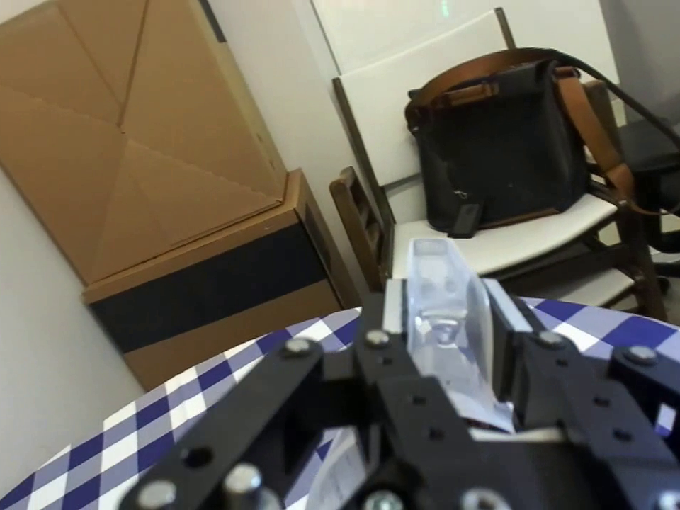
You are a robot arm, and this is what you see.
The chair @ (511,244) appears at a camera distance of 104 centimetres.
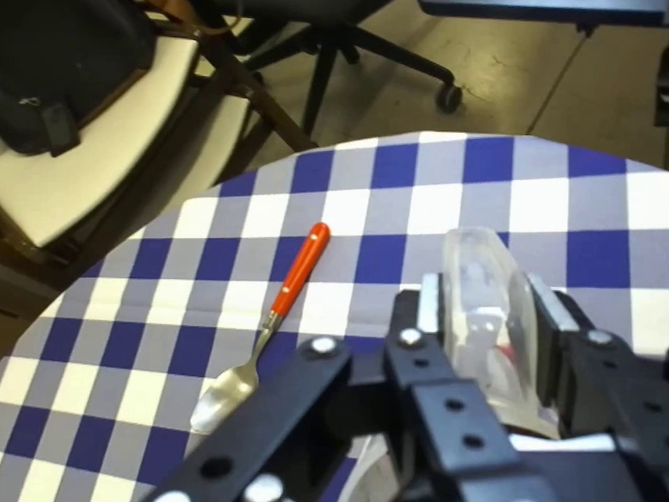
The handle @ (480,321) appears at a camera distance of 14 centimetres.
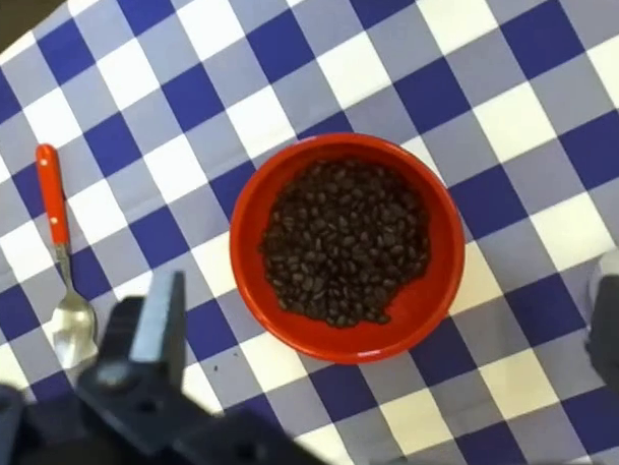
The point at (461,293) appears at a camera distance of 58 centimetres.
